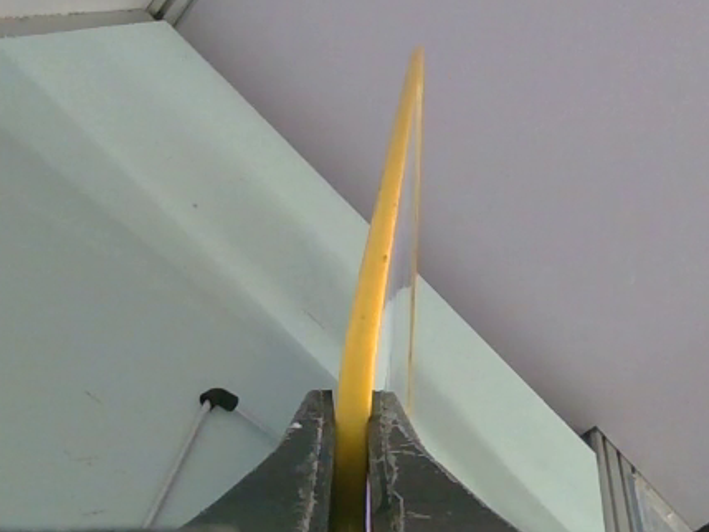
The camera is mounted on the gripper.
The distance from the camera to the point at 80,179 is 49.9cm.
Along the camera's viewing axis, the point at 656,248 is 80.8cm out.
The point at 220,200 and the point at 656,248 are 49.8cm apart.
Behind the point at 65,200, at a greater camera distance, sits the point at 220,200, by 14.7cm.
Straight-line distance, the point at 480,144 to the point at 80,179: 45.7cm.
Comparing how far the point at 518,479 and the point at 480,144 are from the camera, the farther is the point at 480,144.
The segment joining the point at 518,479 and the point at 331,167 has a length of 40.9cm.
